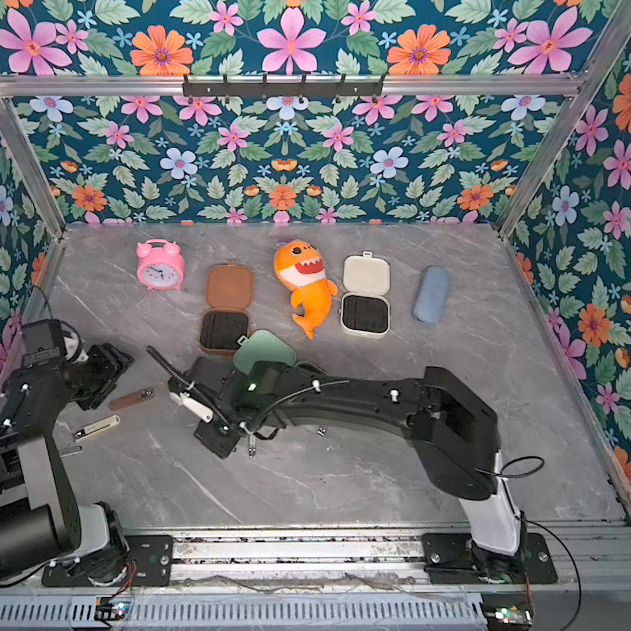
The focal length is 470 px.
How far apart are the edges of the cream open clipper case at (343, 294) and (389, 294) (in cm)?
10.7
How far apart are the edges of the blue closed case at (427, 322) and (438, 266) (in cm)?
16.2
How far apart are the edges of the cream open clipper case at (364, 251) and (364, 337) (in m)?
0.230
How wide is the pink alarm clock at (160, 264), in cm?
10.3
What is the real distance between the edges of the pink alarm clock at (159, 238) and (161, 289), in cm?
13.1
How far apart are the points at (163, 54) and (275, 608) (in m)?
0.978
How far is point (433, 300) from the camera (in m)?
1.051
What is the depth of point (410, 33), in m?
0.882
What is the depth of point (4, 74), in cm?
94.2
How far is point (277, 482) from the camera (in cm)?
83.8
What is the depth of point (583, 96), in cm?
95.7
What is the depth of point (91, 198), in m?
1.205
